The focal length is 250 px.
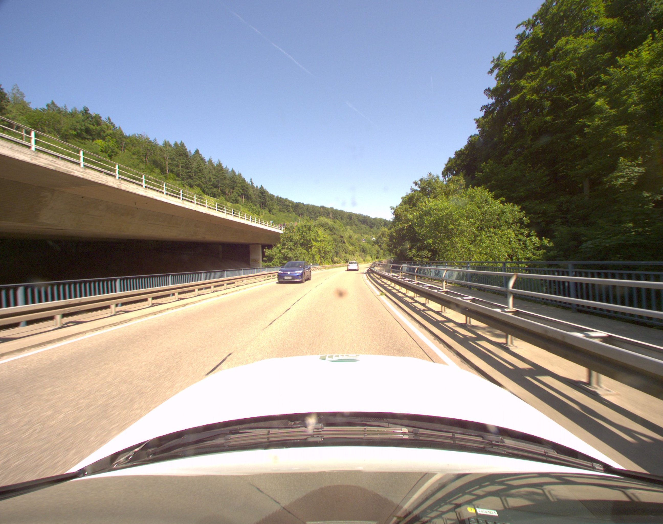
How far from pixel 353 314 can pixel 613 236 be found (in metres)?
7.98

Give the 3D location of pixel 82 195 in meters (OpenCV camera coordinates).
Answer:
(-18.71, -4.77, 18.33)

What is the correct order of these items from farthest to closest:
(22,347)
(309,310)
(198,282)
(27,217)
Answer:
(27,217)
(198,282)
(309,310)
(22,347)

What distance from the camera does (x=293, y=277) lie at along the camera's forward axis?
18416 millimetres

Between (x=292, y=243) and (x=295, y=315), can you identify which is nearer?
(x=295, y=315)

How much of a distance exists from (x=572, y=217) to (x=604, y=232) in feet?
85.6

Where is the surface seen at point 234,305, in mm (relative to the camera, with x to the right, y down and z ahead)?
(-3568, 1542, 8714)

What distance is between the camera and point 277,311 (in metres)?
7.61

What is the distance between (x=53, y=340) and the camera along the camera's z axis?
190 inches

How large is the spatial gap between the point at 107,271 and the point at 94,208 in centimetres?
2592

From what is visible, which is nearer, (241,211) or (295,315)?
(295,315)

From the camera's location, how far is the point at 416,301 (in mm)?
8381

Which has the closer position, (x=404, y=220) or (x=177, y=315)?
(x=177, y=315)

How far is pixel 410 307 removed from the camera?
24.8ft

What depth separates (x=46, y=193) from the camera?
640 inches

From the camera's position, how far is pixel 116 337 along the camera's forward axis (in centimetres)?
507

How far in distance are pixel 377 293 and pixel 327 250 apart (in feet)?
152

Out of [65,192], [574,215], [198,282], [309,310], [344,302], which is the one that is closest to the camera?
[309,310]

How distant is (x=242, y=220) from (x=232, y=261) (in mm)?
20690

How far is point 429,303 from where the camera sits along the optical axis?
791 cm

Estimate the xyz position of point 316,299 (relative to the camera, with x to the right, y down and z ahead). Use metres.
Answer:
(-0.78, 1.53, 9.79)

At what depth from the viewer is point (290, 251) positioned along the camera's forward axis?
117 ft

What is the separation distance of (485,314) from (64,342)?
25.4 ft
